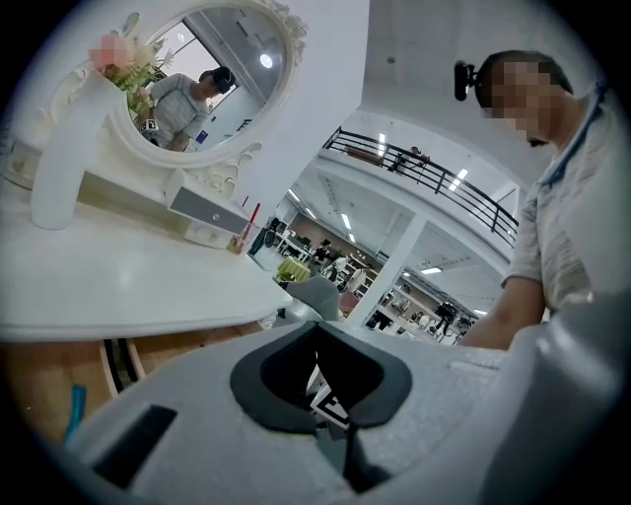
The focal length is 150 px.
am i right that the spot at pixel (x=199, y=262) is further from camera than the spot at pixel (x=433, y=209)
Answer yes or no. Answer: No
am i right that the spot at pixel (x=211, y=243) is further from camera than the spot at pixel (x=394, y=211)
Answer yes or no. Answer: No
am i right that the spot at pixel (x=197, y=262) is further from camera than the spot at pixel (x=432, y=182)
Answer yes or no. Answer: No
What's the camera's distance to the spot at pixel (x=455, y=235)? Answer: 1.97 m
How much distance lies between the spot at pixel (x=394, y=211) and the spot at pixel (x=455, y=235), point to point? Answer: 1.23 m
